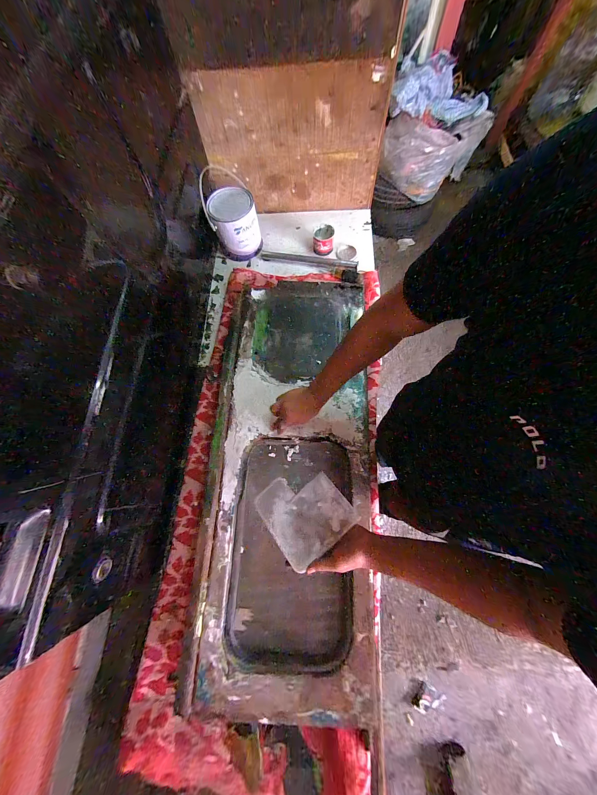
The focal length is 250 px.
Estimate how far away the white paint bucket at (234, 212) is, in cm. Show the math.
Endpoints: (217, 165), (241, 261)
Actual size ≈ 33.3 cm
Size in pixels = sqrt((241 - 217)^2 + (261 - 165)^2) = 99 px
Distance = focal length * actual size / size in pixels = 250 * 33.3 / 99 = 84.1 cm
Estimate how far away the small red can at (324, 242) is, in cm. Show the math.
Endpoints: (324, 224), (322, 256)
Actual size ≈ 11.0 cm
Size in pixels = sqrt((324 - 322)^2 + (256 - 224)^2) = 32 px
Distance = focal length * actual size / size in pixels = 250 * 11.0 / 32 = 85.9 cm
